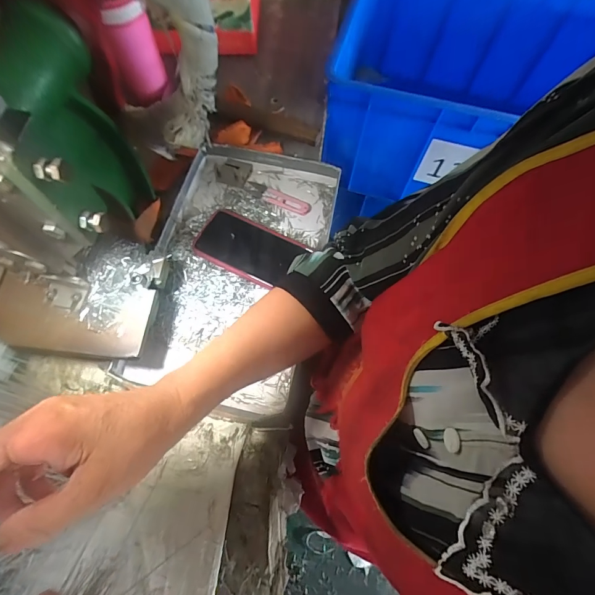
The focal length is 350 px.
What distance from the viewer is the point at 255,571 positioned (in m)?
0.350

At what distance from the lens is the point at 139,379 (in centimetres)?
41.5

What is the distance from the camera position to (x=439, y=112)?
549 mm

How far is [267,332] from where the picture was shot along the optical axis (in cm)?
27.4

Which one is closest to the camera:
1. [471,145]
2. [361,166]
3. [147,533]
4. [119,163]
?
[147,533]

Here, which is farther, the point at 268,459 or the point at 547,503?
the point at 268,459

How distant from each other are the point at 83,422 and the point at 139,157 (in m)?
0.346

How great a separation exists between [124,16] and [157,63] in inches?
3.25

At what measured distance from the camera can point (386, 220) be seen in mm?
291

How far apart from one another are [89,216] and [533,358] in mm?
307

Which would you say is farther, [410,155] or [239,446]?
[410,155]

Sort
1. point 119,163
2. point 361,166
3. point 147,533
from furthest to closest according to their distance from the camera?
point 361,166 > point 119,163 > point 147,533

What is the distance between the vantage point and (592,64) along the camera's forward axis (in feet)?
0.609

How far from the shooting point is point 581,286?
14.4 centimetres

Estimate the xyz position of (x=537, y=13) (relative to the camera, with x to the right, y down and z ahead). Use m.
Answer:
(0.528, -0.626, 0.781)

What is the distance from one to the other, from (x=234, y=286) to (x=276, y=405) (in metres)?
0.159

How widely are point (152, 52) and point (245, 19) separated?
0.566ft

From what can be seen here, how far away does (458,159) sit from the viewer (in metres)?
0.632

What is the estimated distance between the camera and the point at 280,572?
0.355m

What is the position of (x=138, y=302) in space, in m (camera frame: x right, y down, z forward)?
(-0.171, 0.005, 0.383)

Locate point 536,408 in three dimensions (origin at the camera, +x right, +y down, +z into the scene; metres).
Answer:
(0.097, 0.045, 0.144)

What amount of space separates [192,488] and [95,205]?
299 millimetres

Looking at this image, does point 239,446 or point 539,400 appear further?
point 239,446
